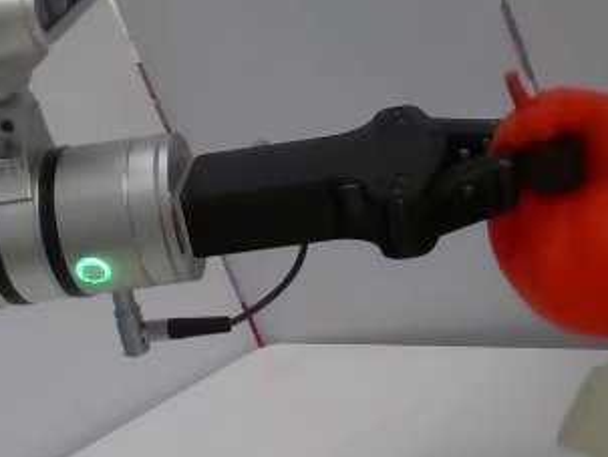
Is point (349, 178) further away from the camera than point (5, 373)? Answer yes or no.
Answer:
No.
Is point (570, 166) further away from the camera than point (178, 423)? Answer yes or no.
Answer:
No.
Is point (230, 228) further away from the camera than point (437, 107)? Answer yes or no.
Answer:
No.
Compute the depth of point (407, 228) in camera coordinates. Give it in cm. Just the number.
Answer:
42.9
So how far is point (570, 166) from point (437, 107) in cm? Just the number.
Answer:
34.2
